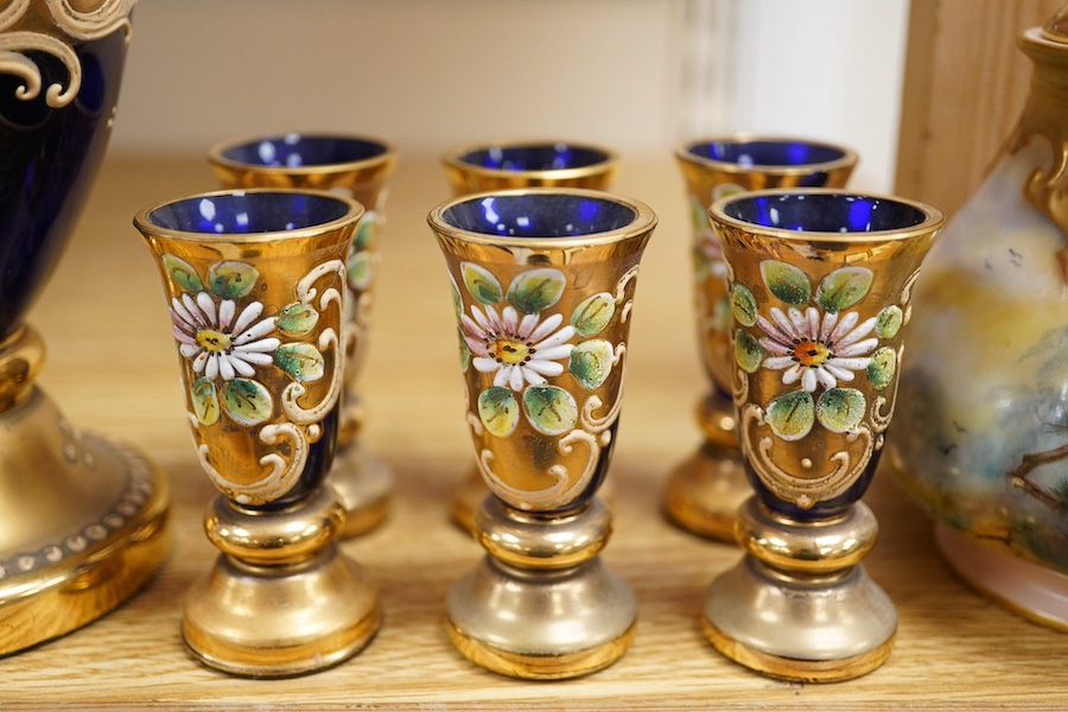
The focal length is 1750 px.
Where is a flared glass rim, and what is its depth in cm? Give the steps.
Pixel: (827, 235)
Endpoints: (709, 211), (943, 221)
Size in the image = sqrt((943 - 709)^2 + (221 - 211)^2) = 234 px
Physical size: about 4.8 cm
Distance from the camera = focal length * physical size / size in the image = 1750 * 4.8 / 234 = 35.9 cm
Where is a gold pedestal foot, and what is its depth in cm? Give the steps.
Pixel: (279, 593)
Endpoints: (189, 648), (343, 555)
Size in the image = sqrt((343 - 189)^2 + (648 - 555)^2) = 180 px
Physical size: about 4.0 cm
Distance from the camera = focal length * physical size / size in the image = 1750 * 4.0 / 180 = 38.9 cm
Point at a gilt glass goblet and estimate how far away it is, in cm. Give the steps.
Pixel: (813, 420)
Endpoints: (795, 676), (827, 189)
Size in the image = sqrt((827 - 795)^2 + (676 - 189)^2) = 488 px
Physical size: about 10.5 cm
Distance from the camera = focal length * physical size / size in the image = 1750 * 10.5 / 488 = 37.7 cm
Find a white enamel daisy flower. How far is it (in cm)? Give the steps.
Pixel: (817, 345)
Endpoints: (760, 342), (873, 348)
Size in the image = sqrt((873 - 760)^2 + (348 - 342)^2) = 113 px
Physical size: about 2.4 cm
Distance from the camera = focal length * physical size / size in the image = 1750 * 2.4 / 113 = 37.2 cm
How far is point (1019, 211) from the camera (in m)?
0.396
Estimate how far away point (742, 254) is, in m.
0.366
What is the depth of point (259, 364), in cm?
36.5
